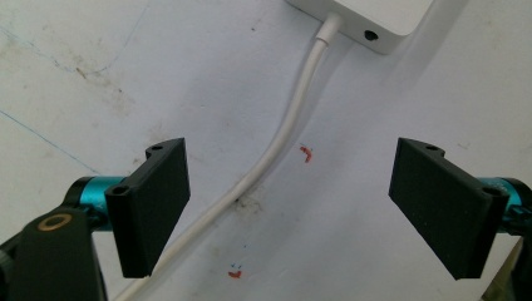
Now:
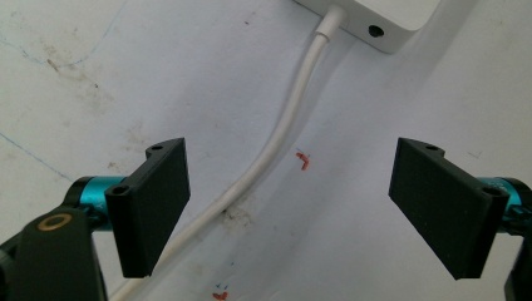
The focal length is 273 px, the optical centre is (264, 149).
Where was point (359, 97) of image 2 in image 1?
[357, 95]
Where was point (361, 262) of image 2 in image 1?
[360, 244]
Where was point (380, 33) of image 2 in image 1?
[375, 37]
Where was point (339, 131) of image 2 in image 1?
[339, 126]
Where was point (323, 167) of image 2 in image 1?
[324, 159]
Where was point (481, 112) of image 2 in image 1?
[470, 106]
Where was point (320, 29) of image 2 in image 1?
[320, 35]
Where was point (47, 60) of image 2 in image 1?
[75, 69]
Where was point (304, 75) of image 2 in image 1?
[306, 77]
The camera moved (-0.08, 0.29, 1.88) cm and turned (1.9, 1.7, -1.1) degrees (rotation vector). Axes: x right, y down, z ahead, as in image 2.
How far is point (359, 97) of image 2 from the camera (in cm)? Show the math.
Match in image 1: (357, 95)
Lens distortion: small
Without the rotation = (357, 95) rotated by (-1.9, -1.7, 1.1) degrees = (348, 107)
Disparity in x = 348 - 359 = -11 px
Pixels from centre = 348 - 264 = 84 px
Depth = (focal length * move right - pixels from centre * move ahead) / disparity = (273 * (-0.08) - 84 * 1.88) / (-11) = (-21.84 - 157.92) / (-11) = -179.76 / (-11) = 16.3 cm
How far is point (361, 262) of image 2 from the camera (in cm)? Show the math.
Match in image 1: (360, 244)
Lens distortion: small
Without the rotation = (360, 244) rotated by (-1.9, -1.7, 1.1) degrees = (350, 255)
Disparity in x = 350 - 361 = -11 px
Pixels from centre = 350 - 264 = 86 px
Depth = (focal length * move right - pixels from centre * move ahead) / disparity = (273 * (-0.08) - 86 * 1.88) / (-11) = (-21.84 - 161.68) / (-11) = -183.52 / (-11) = 16.7 cm
